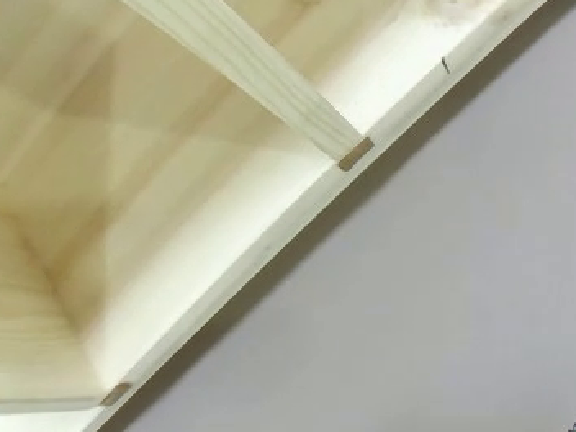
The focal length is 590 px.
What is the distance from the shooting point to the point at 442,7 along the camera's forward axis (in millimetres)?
271

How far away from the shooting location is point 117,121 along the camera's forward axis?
1.149ft

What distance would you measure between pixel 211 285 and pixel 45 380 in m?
0.10

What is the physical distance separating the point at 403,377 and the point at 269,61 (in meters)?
0.19

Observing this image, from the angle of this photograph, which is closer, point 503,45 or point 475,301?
point 475,301

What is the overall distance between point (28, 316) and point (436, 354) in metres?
0.23

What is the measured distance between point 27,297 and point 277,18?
212 mm

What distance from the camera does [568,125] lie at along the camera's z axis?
0.978ft

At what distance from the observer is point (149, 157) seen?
13.09 inches

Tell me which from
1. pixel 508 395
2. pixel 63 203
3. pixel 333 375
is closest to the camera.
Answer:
pixel 508 395

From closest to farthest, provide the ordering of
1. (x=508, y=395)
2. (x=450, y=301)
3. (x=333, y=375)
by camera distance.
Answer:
(x=508, y=395), (x=450, y=301), (x=333, y=375)

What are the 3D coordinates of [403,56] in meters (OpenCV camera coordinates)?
(0.054, -0.077, 0.275)

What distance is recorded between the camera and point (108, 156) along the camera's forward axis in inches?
13.66

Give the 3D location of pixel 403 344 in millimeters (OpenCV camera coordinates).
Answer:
(63, 70, 314)

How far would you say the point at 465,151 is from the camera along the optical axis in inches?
12.67

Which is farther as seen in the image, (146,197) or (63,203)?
(63,203)

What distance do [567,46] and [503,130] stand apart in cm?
6.5

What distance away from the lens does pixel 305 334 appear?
342 mm

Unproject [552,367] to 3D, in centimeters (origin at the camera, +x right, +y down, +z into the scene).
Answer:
(13.5, 7.5, 27.5)

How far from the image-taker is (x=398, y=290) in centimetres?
32.2

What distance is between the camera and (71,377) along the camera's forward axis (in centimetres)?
30.0

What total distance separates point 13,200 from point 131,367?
0.15 metres

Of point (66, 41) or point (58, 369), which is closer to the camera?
point (58, 369)
